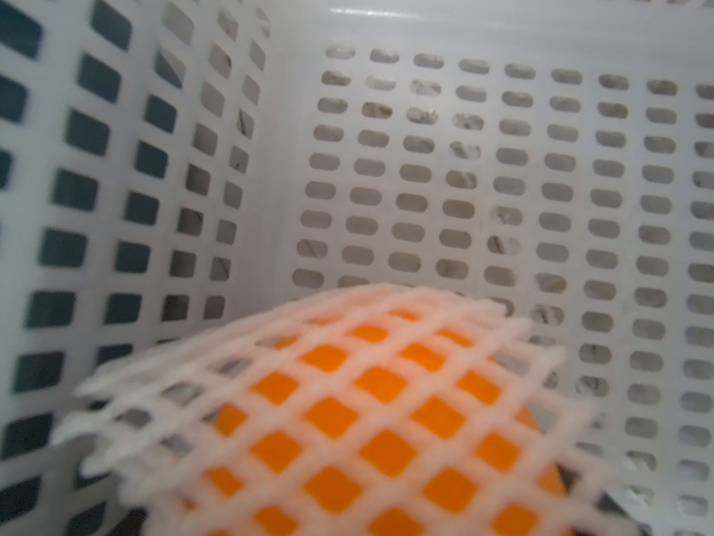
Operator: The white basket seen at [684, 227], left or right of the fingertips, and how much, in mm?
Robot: 99 to the right
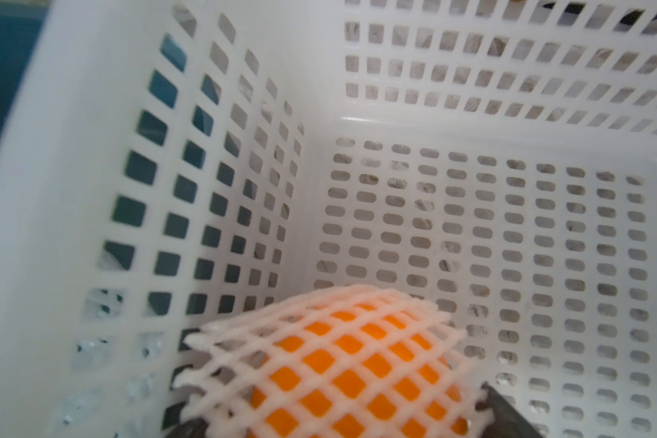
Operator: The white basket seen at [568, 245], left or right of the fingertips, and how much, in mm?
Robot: 111 to the right
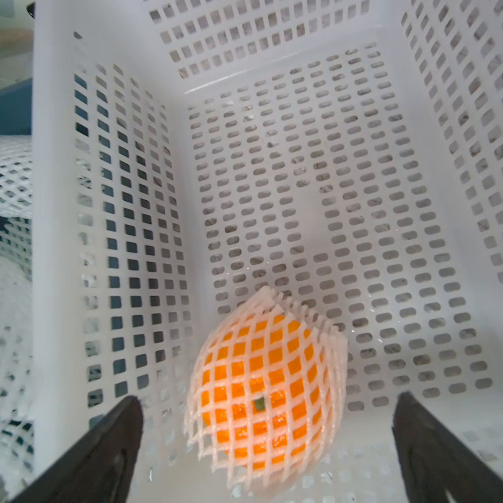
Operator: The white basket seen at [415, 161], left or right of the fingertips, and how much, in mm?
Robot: 107 to the right
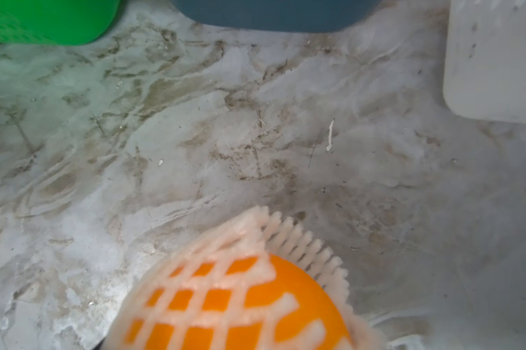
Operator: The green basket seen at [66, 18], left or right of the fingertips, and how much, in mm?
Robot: 98 to the left
